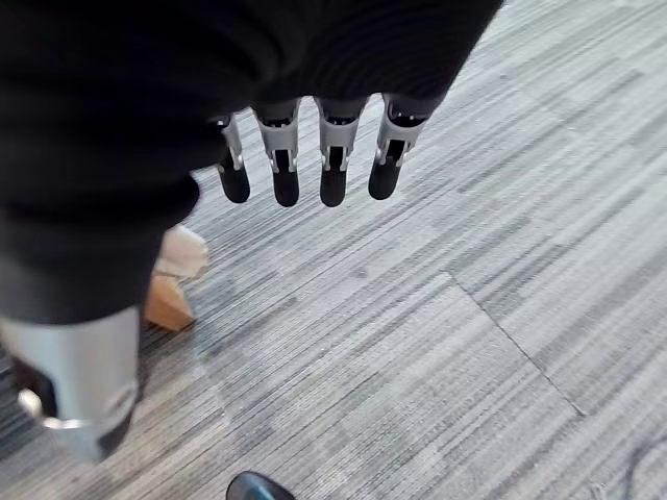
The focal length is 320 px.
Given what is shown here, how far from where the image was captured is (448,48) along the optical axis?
85 mm

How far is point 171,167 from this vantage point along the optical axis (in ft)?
0.250

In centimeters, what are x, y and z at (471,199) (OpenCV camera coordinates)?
(31.5, -15.0, 70.9)

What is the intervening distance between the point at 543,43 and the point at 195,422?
1.221 metres

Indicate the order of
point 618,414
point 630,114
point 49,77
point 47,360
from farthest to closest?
point 630,114, point 618,414, point 47,360, point 49,77

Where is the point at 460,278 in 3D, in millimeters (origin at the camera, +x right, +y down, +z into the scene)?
(263, 19, 641)

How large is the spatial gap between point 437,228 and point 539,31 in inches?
27.05

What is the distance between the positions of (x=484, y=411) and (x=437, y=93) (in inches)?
22.91

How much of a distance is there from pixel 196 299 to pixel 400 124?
0.607 meters

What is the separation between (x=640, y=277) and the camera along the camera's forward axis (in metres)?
0.629

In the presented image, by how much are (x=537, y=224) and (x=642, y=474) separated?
1.493ft

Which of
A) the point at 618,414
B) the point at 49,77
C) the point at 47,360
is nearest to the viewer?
the point at 49,77

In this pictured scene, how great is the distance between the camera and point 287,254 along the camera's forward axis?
68.0 cm

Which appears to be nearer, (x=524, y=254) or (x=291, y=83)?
(x=291, y=83)

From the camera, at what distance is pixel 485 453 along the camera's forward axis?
0.522m

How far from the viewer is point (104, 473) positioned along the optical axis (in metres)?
0.531

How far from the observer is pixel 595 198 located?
703mm

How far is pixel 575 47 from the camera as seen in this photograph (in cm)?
86.6

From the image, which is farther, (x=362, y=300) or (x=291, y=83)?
(x=362, y=300)

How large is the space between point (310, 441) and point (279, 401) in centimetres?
8.1

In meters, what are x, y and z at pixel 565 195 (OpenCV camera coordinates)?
(0.516, -0.159, 0.707)

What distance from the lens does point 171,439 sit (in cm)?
55.1

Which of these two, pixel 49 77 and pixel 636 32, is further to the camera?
pixel 636 32
